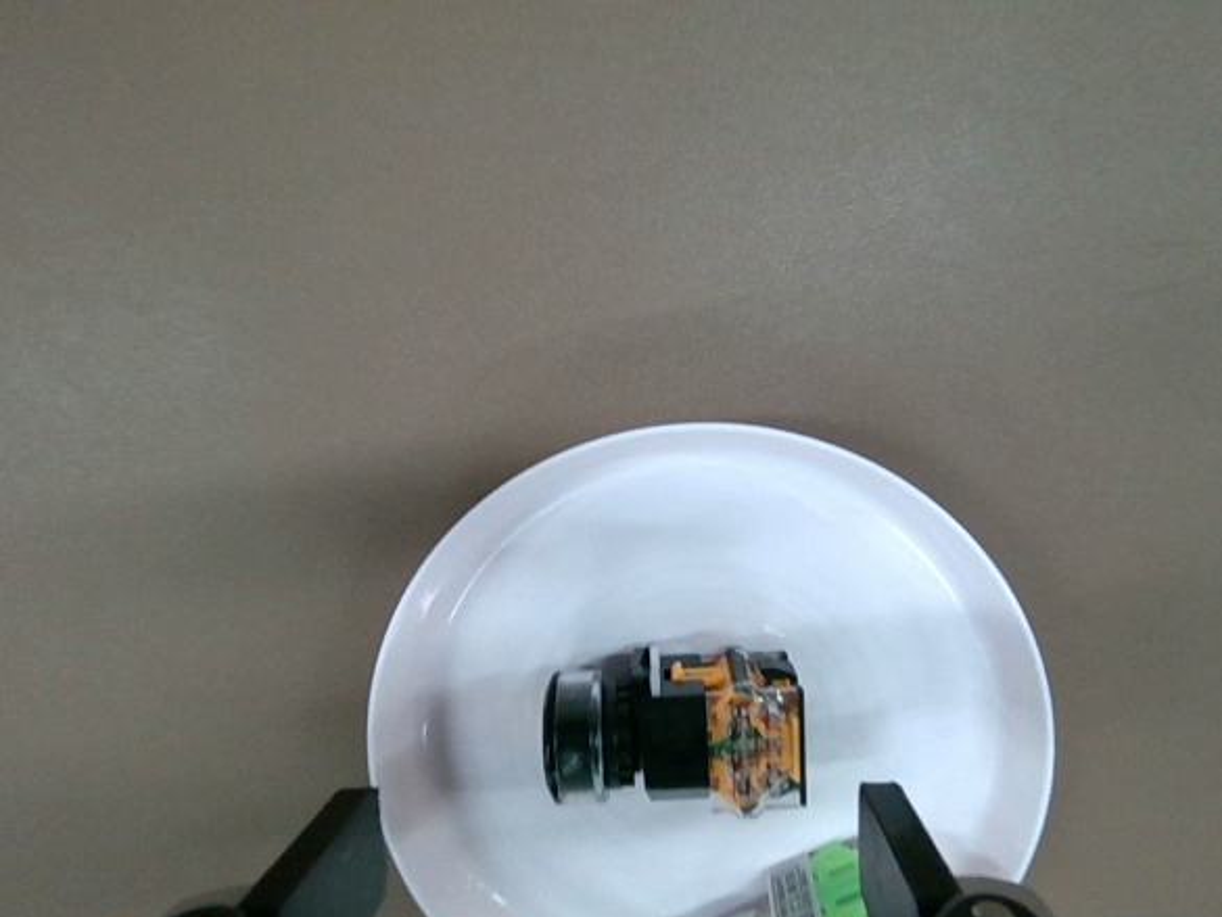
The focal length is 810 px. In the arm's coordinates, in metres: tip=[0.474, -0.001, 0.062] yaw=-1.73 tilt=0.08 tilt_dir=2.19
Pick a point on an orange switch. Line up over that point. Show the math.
Orange switch: pixel (682, 734)
Going straight down, the gripper lands at: (638, 708)
Gap right in the image ≈ 0.011 m
Gap up in the image ≈ -0.007 m
Image right, in the arm's axes = (cos(yaw), sin(yaw)) = (cos(-1.73), sin(-1.73)) = (-0.159, -0.987)
Image up, in the arm's axes = (-sin(yaw), cos(yaw)) = (0.987, -0.159)
Move = gap right * image right + gap up * image up = 0.011 * (-0.159, -0.987) + (-0.007) * (0.987, -0.159) = (-0.009, -0.010) m
Target = tip + move = (0.474, -0.001) + (-0.009, -0.010) = (0.465, -0.011) m
Distance to move = sqrt((-0.009)^2 + (-0.010)^2) = 0.013 m
Lined up already (within 0.02 m)? 0.013 < 0.02, so yes
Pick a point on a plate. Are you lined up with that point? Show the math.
Plate: pixel (713, 533)
Going straight down, the gripper lands at: (638, 708)
Gap right in the image ≈ 0.020 m
Gap up in the image ≈ 0.041 m
Image right, in the arm's axes = (cos(yaw), sin(yaw)) = (cos(-1.73), sin(-1.73)) = (-0.159, -0.987)
Image up, in the arm's axes = (-sin(yaw), cos(yaw)) = (0.987, -0.159)
Move = gap right * image right + gap up * image up = 0.020 * (-0.159, -0.987) + 0.041 * (0.987, -0.159) = (0.037, -0.026) m
Target = tip + move = (0.474, -0.001) + (0.037, -0.026) = (0.511, -0.027) m
Distance to move = sqrt(0.037^2 + (-0.026)^2) = 0.045 m
Lined up (within 0.02 m)? 0.045 >= 0.02, so no
